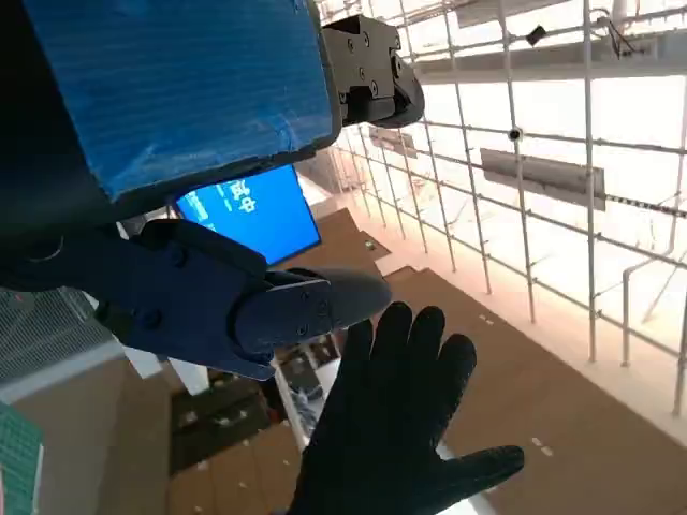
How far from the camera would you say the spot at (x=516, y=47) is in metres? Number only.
2.76
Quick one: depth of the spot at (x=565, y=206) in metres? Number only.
2.95
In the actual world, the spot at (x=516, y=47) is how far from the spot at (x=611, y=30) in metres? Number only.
0.66
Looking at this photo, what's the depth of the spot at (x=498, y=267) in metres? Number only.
3.81
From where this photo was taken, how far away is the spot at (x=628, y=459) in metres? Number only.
2.18
